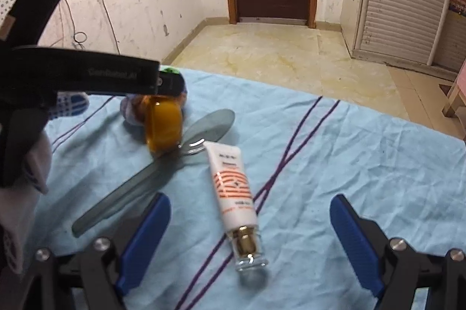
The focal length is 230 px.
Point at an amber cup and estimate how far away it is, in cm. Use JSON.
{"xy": [164, 123], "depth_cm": 15.6}
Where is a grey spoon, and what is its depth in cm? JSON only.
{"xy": [155, 165], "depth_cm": 16.2}
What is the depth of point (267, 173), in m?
0.15
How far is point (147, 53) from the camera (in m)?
1.46
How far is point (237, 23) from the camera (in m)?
2.29
